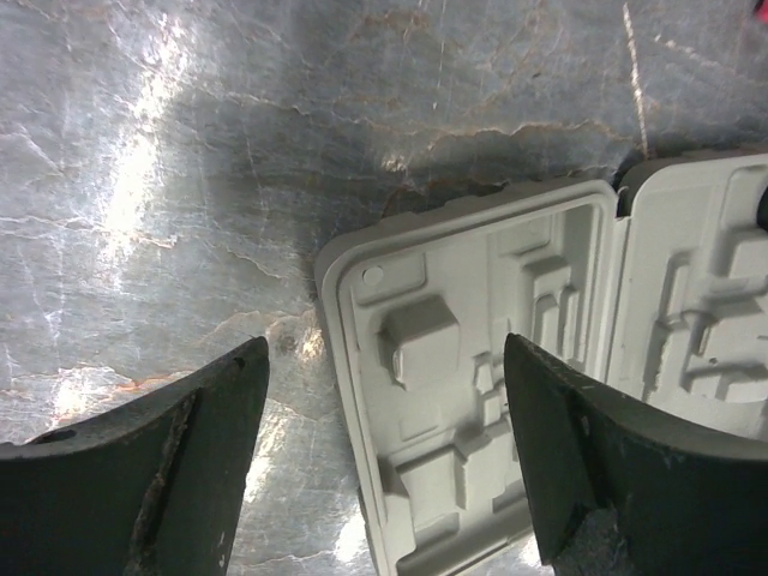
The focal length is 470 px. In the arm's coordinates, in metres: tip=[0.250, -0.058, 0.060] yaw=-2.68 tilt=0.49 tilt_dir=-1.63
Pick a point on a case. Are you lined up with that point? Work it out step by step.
Case: pixel (646, 299)
Going straight down, the gripper lands at: (365, 311)
Offset right in the picture ≈ 0.146 m
Offset up in the picture ≈ -0.023 m, ignoring height (the point only appears above the landing spot because of the viewpoint)
Picture right, in the arm's axes = (cos(yaw), sin(yaw)) = (cos(-2.68), sin(-2.68)) = (-0.895, -0.445)
Picture up, in the arm's axes = (-sin(yaw), cos(yaw)) = (0.445, -0.895)
Move = offset right × picture right + offset up × picture up = 0.146 × (-0.895, -0.445) + (-0.023) × (0.445, -0.895) = (-0.141, -0.044) m
Target = tip + move = (0.250, -0.058) + (-0.141, -0.044) = (0.109, -0.102) m
Distance to move = √((-0.141)² + (-0.044)²) = 0.148 m
Lined up (within 0.02 m)? 0.148 ≥ 0.02, so no
